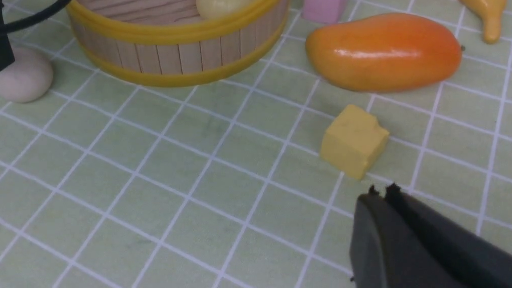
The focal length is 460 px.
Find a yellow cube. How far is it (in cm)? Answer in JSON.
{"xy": [354, 140], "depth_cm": 33.0}
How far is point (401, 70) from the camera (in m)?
0.367
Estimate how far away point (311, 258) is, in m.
0.313
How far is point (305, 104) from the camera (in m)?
0.396
